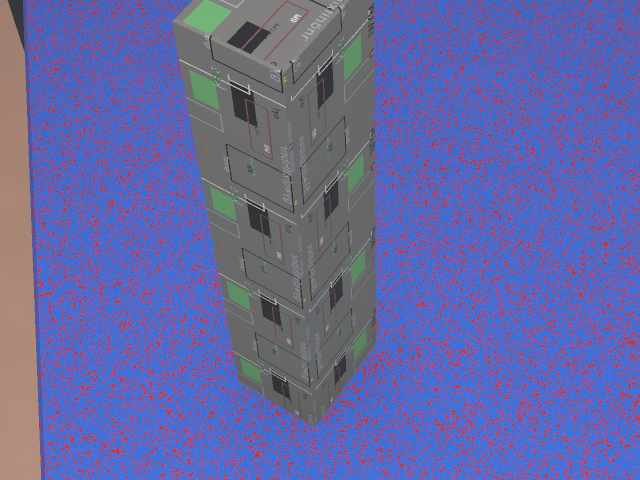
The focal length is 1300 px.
<question>How far away from the viewer does the box at column 288, row 185 sit, in inches? Just the number.</question>
<answer>14.9</answer>
<question>Which one is closer to the lens, the surface at column 68, row 219 or the surface at column 361, row 218, in this image?</question>
<answer>surface at column 361, row 218</answer>
<question>What distance separates the surface at column 339, row 172 from the camera, in inches? Just the number.</question>
<answer>15.9</answer>
<question>Which object has the greater depth, the surface at column 621, row 223 or the surface at column 307, row 69?</question>
<answer>surface at column 621, row 223</answer>
<question>what is distance of the surface at column 389, row 62 to the camera
(Unit: inches) Just the number.</question>
<answer>24.1</answer>
